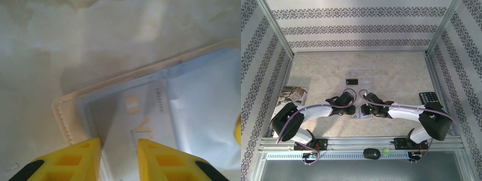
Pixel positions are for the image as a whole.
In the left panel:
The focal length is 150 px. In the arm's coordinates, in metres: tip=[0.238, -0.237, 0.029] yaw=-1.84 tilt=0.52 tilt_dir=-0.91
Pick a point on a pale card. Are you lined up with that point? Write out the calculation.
Pale card: at (143, 120)
Where the gripper would land: (113, 139)
Error right in the image ≈ 0.023 m
Error up in the image ≈ 0.012 m
Image right, in the arm's axes = (cos(yaw), sin(yaw)) = (cos(-1.84), sin(-1.84)) = (-0.266, -0.964)
Image up, in the arm's axes = (-sin(yaw), cos(yaw)) = (0.964, -0.266)
Move = error right · image right + error up · image up = 0.023 · (-0.266, -0.964) + 0.012 · (0.964, -0.266) = (0.005, -0.025) m
New position = tip + move = (0.238, -0.237) + (0.005, -0.025) = (0.243, -0.262) m
Length of the move = √(0.005² + (-0.025)²) = 0.025 m
Lined up (within 0.02 m)? 0.025 ≥ 0.02, so no
